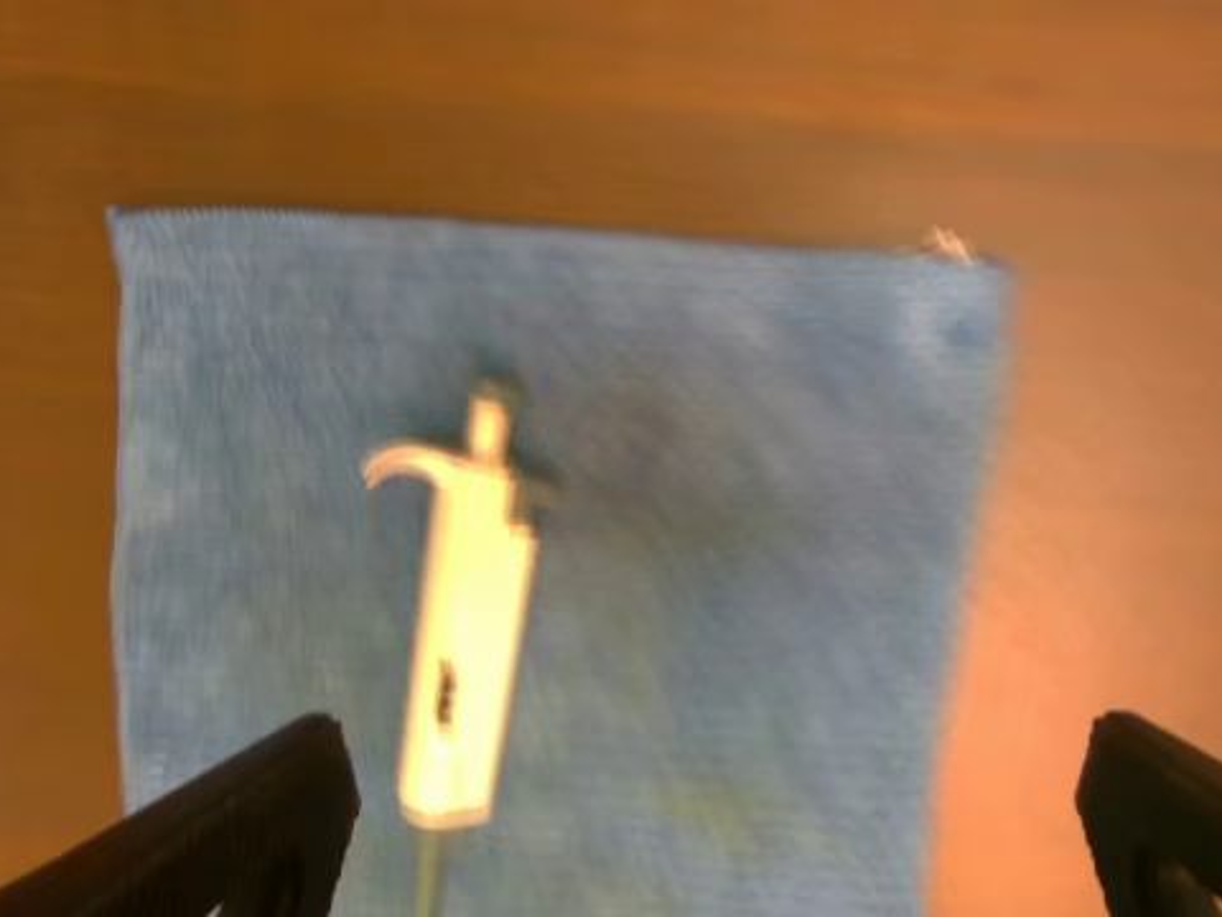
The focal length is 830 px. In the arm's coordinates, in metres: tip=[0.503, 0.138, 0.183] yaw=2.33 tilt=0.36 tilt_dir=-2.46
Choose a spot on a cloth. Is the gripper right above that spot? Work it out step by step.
Cloth: at (739, 485)
Where the gripper would land: (715, 511)
Error right in the picture ≈ 0.008 m
Error up in the picture ≈ 0.008 m
Picture right, in the arm's axes = (cos(yaw), sin(yaw)) = (cos(2.33), sin(2.33)) = (-0.688, 0.725)
Picture up, in the arm's axes = (-sin(yaw), cos(yaw)) = (-0.725, -0.688)
Move = error right · picture right + error up · picture up = 0.008 · (-0.688, 0.725) + 0.008 · (-0.725, -0.688) = (-0.011, 0.000) m
Goal = tip + move = (0.503, 0.138) + (-0.011, 0.000) = (0.492, 0.138) m
Distance to move = √((-0.011)² + 0.000²) = 0.011 m
Lined up (within 0.02 m)? 0.011 < 0.02, so yes
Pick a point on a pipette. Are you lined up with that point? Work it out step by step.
Pipette: at (464, 648)
Where the gripper would land: (715, 511)
Error right in the picture ≈ -0.080 m
Error up in the picture ≈ -0.042 m
Picture right, in the arm's axes = (cos(yaw), sin(yaw)) = (cos(2.33), sin(2.33)) = (-0.688, 0.725)
Picture up, in the arm's axes = (-sin(yaw), cos(yaw)) = (-0.725, -0.688)
Move = error right · picture right + error up · picture up = -0.080 · (-0.688, 0.725) + (-0.042) · (-0.725, -0.688) = (0.085, -0.029) m
Goal = tip + move = (0.503, 0.138) + (0.085, -0.029) = (0.588, 0.109) m
Distance to move = √(0.085² + (-0.029)²) = 0.090 m
Lined up (within 0.02 m)? 0.090 ≥ 0.02, so no
